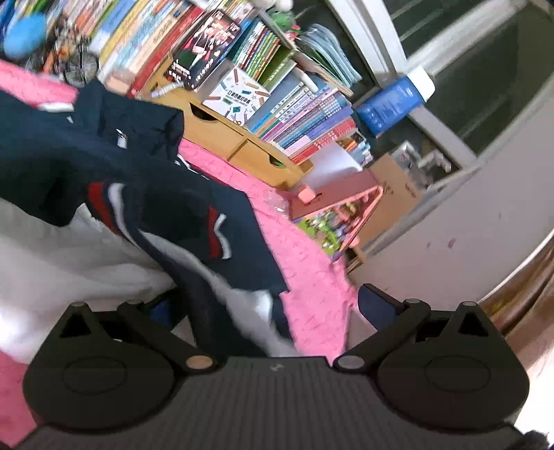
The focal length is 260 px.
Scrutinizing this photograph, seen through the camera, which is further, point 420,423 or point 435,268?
point 435,268

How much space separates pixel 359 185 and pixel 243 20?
45.7 cm

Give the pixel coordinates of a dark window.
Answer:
(485,62)

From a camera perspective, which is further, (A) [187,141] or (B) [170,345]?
(A) [187,141]

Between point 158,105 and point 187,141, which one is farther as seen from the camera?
point 187,141

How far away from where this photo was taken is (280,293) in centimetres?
36.6

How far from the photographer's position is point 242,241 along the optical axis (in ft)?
1.265

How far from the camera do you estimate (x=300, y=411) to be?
0.042 metres

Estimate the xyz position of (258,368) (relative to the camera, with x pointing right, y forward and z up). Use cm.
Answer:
(-0.4, 5.5, -3.4)

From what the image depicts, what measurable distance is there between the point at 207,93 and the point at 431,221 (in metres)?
0.668

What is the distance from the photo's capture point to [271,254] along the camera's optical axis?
0.419 meters

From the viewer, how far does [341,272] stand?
0.669 meters

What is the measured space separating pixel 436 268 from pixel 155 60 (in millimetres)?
812

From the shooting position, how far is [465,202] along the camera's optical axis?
2.015ft

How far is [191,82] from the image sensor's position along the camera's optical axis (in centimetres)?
41.1

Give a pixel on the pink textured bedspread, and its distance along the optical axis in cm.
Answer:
(305, 277), 51.0 cm

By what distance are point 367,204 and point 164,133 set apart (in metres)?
0.473

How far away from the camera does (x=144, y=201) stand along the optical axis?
249 millimetres

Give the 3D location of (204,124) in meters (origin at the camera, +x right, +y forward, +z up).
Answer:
(-0.141, 0.469, 0.196)
